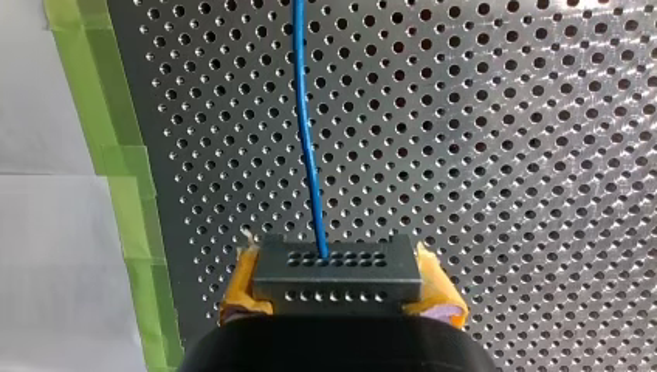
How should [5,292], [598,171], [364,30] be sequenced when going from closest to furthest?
1. [364,30]
2. [598,171]
3. [5,292]

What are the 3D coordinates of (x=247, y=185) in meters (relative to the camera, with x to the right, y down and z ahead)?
(-0.071, -0.012, 0.398)

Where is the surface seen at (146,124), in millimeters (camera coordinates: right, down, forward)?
(-152, -61, 385)

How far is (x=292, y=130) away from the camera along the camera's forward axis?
1.231 feet

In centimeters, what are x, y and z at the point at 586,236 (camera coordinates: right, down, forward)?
(21.1, 3.1, 38.7)

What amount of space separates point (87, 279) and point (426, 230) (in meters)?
0.329

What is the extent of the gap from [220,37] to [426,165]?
7.40 inches

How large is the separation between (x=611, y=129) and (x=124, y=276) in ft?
1.435

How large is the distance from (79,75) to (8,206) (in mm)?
155

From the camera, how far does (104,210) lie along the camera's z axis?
0.421m

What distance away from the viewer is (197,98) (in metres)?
0.373

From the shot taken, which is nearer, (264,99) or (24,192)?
(264,99)

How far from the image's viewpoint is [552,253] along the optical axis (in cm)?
40.1

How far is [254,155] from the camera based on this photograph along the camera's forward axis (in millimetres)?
387

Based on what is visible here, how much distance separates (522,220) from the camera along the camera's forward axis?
1.271 feet

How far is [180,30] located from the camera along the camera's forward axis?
0.354 m

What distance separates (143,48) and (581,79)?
330 millimetres

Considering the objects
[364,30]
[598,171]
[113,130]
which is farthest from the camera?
[113,130]

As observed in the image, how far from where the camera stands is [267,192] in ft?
1.307

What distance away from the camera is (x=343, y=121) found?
37.0 cm

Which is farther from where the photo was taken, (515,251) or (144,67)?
(515,251)

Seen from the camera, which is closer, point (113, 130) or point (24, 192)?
point (113, 130)

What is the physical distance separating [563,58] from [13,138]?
450 millimetres
